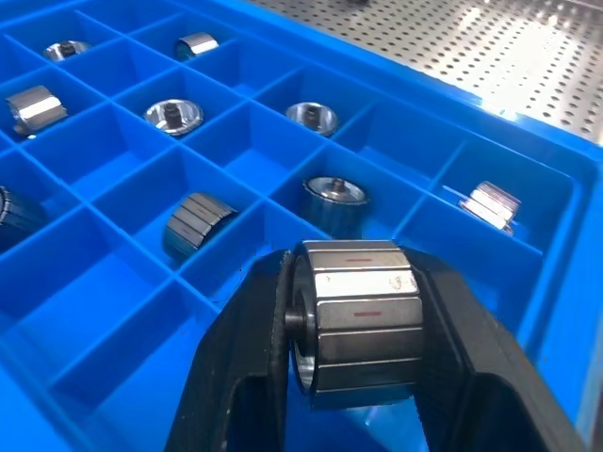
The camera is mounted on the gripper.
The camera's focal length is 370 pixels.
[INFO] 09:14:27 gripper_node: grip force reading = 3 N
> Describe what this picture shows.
A dark two-fingered gripper holds a shiny metal cylindrical part above a blue compartmented tray containing similar metal parts.
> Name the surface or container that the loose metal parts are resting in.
A blue divided tray
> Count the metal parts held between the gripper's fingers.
Just one
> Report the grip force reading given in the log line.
The grip force reading is 3 N.
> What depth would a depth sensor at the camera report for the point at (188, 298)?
0.144 m
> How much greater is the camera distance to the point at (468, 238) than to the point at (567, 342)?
0.059 m
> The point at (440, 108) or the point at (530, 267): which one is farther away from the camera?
the point at (440, 108)
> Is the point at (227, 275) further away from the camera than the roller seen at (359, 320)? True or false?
true
